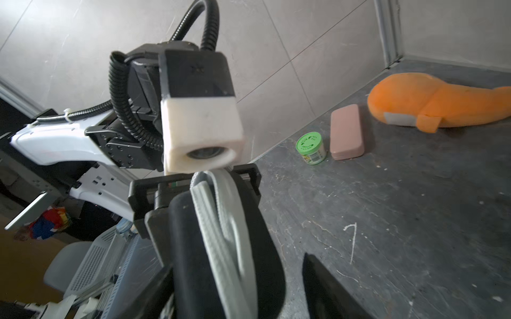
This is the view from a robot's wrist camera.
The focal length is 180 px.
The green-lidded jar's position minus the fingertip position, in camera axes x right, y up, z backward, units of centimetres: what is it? (16.2, 8.1, -35.5)
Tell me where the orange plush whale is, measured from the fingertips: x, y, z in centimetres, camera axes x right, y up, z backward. (32.6, 14.7, -22.2)
